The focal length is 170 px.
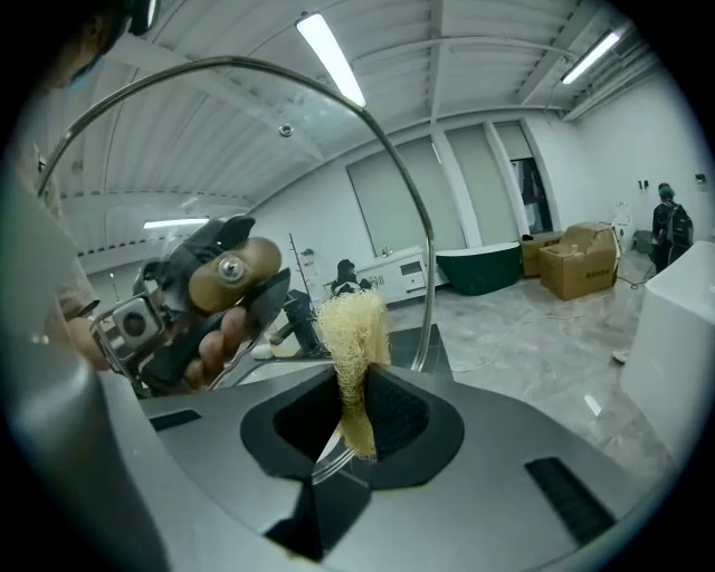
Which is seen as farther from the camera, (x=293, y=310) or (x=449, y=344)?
(x=449, y=344)

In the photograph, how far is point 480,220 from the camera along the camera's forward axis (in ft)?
7.674

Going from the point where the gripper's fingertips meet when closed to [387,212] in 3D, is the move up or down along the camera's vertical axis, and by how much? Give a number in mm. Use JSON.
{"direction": "up", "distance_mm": 1263}

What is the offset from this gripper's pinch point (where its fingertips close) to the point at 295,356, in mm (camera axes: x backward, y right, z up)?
(-421, -200, -198)

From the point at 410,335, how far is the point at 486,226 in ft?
9.701

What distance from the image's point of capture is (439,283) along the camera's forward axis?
2.642 m

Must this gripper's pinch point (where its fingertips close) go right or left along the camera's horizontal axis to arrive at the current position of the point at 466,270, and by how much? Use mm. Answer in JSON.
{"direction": "right", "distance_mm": 1433}

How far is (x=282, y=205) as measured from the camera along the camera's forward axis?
3.159m

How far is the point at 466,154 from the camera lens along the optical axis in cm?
213.9

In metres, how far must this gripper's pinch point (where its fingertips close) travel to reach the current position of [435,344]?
0.335

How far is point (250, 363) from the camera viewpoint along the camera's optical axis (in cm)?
56.9

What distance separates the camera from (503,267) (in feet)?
5.864

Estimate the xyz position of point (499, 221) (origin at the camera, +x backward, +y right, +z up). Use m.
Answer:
(-2.237, 2.391, 1.021)

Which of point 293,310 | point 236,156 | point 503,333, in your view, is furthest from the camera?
point 236,156

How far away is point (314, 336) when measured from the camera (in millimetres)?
538

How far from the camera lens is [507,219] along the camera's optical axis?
2.185m

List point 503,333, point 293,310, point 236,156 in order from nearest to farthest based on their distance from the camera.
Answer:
point 293,310
point 503,333
point 236,156

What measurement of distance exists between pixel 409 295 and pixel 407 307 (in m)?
0.221

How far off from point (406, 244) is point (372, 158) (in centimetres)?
166.1

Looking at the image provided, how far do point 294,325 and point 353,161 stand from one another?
10.229ft

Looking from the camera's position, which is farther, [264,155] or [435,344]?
[264,155]

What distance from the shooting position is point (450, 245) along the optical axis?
262.3cm

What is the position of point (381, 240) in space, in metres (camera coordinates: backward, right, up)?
(-2.916, 0.434, 0.742)

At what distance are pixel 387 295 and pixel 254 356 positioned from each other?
208.9 cm

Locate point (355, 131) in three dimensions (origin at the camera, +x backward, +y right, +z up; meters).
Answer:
(-2.192, -0.017, 2.452)

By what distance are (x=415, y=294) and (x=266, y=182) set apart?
342.9 centimetres

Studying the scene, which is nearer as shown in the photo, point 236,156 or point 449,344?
point 449,344
